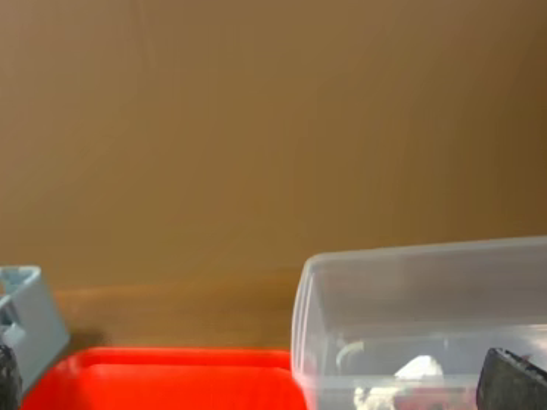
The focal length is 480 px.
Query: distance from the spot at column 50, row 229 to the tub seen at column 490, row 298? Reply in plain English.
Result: Going straight from the spot at column 50, row 229 to the tub seen at column 490, row 298 covers 58.3 cm.
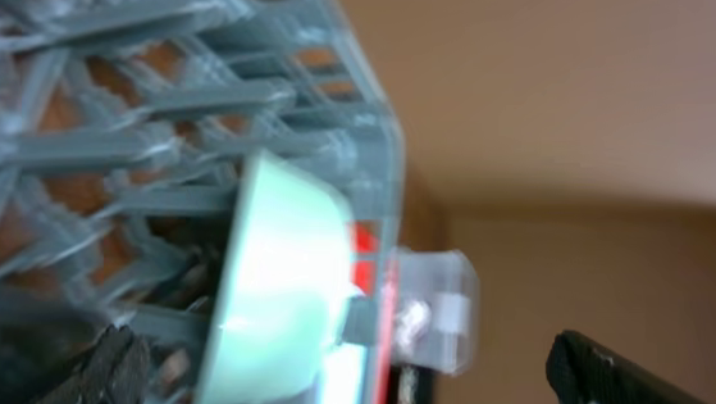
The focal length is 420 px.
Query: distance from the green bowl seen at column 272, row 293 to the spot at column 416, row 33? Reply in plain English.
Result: Going straight from the green bowl seen at column 272, row 293 to the spot at column 416, row 33 covers 36.3 cm.
